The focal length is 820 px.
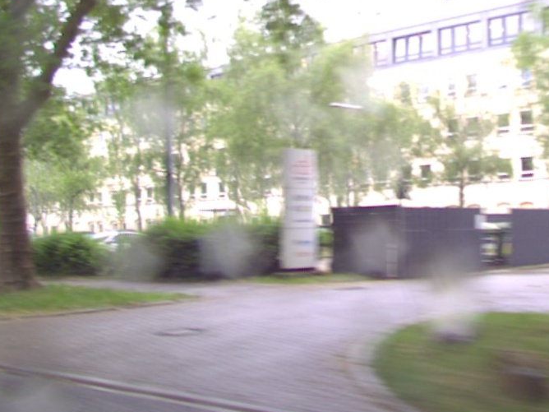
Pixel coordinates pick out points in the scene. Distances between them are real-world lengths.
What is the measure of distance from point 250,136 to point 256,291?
81.0 feet

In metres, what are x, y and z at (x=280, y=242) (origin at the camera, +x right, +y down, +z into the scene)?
(0.21, 0.96, 22.37)

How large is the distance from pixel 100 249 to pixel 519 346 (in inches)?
840

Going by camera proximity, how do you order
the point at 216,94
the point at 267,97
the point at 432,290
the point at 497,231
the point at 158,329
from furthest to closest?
1. the point at 216,94
2. the point at 267,97
3. the point at 497,231
4. the point at 432,290
5. the point at 158,329

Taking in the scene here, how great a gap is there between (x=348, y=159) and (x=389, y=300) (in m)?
25.1

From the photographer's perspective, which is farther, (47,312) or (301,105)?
(301,105)

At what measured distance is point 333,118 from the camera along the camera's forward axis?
3972 cm

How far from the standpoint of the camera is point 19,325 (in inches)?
574

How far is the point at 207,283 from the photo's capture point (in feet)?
66.5

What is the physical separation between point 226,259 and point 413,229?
5037 mm

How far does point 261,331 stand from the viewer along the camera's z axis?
455 inches

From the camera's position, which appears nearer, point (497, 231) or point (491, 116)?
point (497, 231)

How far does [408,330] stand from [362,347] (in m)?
0.87

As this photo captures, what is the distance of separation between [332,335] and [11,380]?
436 inches

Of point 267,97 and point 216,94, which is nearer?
point 267,97

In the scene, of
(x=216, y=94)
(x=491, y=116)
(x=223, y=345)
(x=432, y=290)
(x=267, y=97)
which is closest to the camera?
(x=223, y=345)

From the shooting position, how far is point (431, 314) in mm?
11387

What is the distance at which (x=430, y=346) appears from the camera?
8579mm

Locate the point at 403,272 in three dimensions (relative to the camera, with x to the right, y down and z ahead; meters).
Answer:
(3.37, 1.68, 20.97)

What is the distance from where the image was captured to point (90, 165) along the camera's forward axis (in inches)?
2104

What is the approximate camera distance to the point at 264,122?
3909cm

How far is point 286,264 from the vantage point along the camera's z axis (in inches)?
886

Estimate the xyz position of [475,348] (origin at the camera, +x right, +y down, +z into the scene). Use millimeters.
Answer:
(2092, 1435, 8320)
